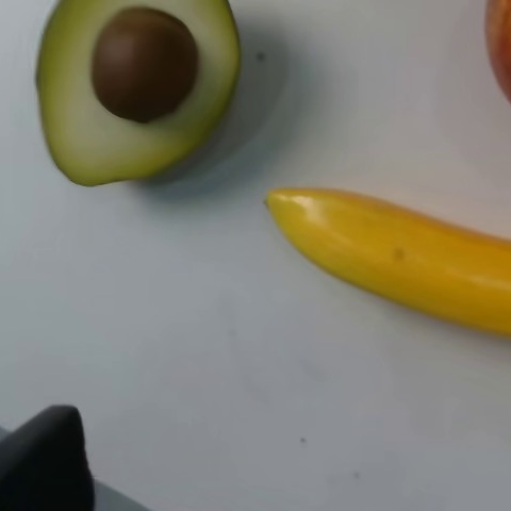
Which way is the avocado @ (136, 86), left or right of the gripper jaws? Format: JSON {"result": "left"}
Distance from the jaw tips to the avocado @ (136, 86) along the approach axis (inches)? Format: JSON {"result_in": 4.7}
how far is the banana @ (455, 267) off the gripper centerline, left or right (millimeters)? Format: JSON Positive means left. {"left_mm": -44}
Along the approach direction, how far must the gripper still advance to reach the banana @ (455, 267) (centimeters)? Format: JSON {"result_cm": 10.3}
